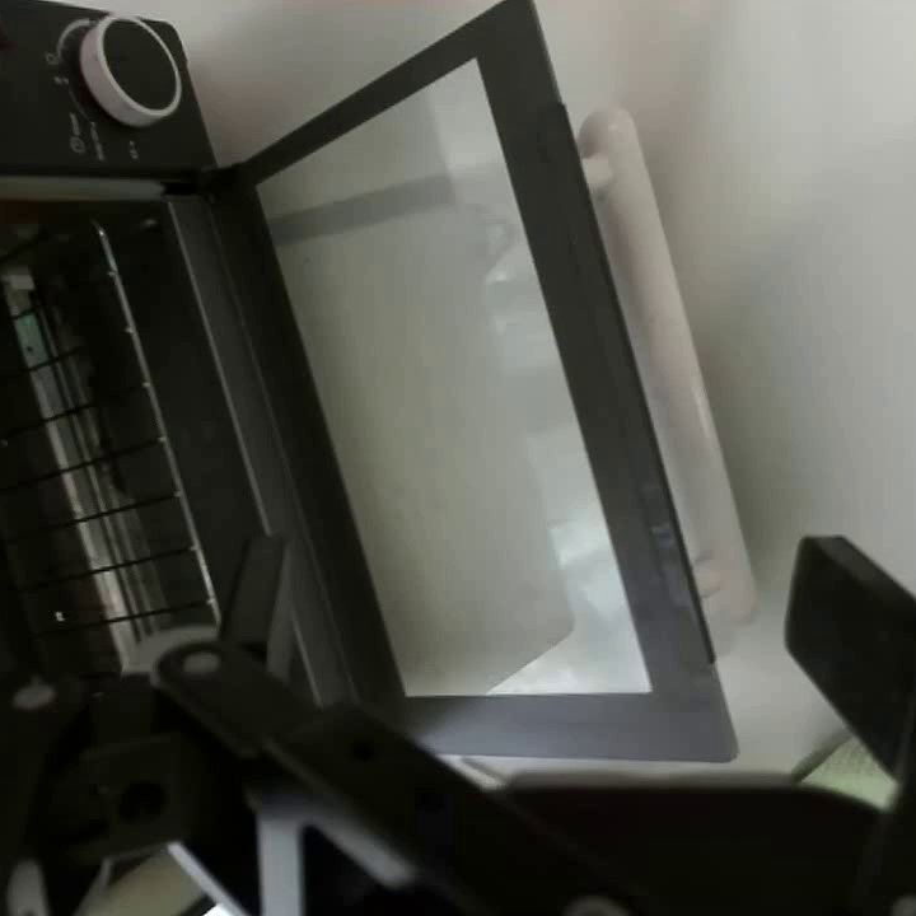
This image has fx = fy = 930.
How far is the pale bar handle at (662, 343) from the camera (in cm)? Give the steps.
Physical span: about 20.2 cm
Edges: (601, 112), (738, 625)
Apparent span = sqrt((738 - 601)^2 + (625 - 112)^2) = 531 px
Distance = focal length * physical span / apparent span = 930 * 20.2 / 531 = 35.4 cm
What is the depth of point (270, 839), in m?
0.10
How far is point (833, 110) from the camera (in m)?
0.34
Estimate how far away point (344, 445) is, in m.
0.46
